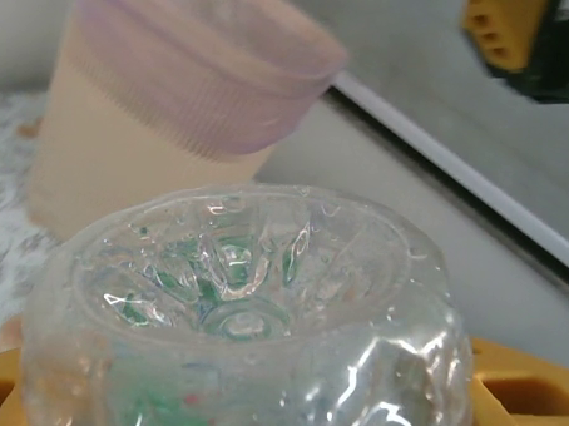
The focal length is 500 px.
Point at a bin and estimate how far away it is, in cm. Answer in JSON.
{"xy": [161, 118], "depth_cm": 41.5}
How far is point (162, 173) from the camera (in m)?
0.441
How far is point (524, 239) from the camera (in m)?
0.756
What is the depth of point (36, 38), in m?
0.720
